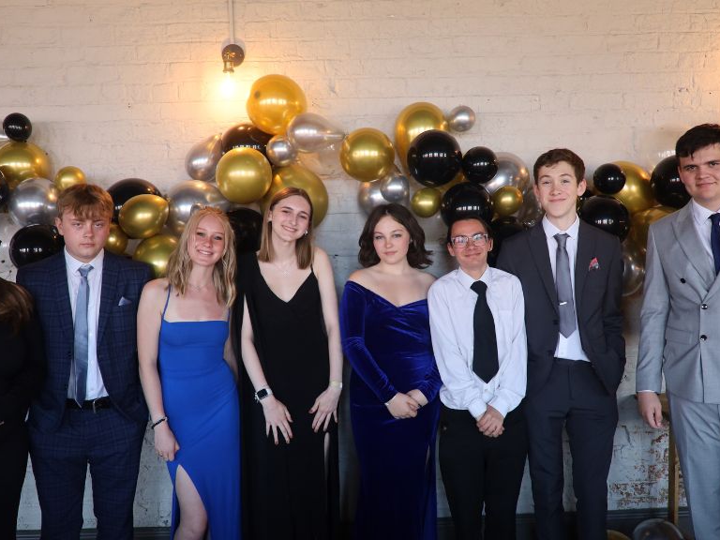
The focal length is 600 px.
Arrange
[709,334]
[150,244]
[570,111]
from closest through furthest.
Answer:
[709,334]
[150,244]
[570,111]

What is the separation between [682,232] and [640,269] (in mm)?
594

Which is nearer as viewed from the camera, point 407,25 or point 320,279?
point 320,279

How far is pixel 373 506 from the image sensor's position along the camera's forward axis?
8.12 feet

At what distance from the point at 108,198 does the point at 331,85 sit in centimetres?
128

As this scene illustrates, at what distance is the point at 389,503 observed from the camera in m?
2.46

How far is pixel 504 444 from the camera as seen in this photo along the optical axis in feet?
7.54

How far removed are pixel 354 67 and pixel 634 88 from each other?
1448mm

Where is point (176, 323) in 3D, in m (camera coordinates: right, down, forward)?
(-0.70, 0.21, 2.31)

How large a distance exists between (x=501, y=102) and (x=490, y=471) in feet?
5.97

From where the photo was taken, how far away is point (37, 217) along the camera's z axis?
2657 millimetres

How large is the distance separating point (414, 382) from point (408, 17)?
1.85m

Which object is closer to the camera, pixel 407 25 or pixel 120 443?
pixel 120 443

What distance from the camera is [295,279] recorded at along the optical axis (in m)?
2.49

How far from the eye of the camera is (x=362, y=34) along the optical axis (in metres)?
3.07

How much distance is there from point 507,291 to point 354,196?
3.52ft

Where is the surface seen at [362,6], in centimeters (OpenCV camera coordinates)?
(1, -134, 306)

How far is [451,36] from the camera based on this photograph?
10.1 feet

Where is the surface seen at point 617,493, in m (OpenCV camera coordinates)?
(1.36, 1.18, 3.22)

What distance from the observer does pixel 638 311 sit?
3150 millimetres

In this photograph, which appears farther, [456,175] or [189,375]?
[456,175]

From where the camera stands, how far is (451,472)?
7.61ft

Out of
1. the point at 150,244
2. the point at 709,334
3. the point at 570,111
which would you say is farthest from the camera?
the point at 570,111
